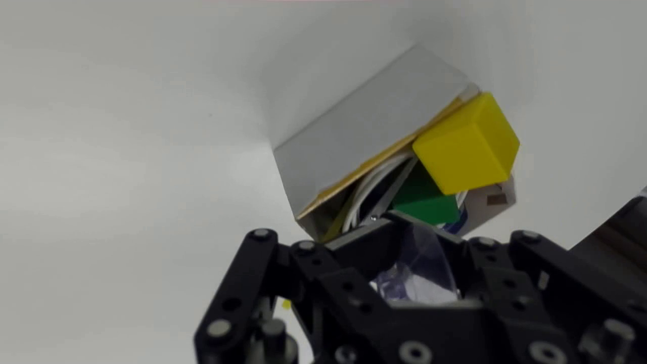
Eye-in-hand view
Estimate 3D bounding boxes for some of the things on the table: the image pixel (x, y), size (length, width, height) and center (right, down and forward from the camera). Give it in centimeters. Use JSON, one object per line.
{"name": "gray cardboard box", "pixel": [333, 150], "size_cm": [17.0, 1.4, 9.6], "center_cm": [3.1, -5.1, 30.6]}

